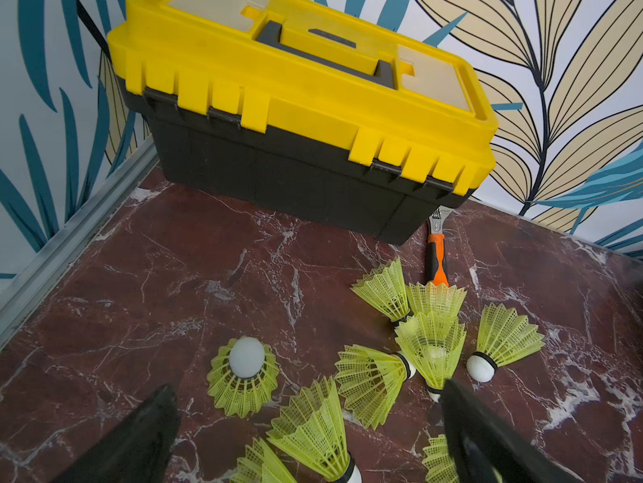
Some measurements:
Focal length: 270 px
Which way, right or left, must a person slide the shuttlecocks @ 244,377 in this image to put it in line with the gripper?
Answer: right
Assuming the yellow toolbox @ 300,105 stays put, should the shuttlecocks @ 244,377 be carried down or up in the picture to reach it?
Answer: up
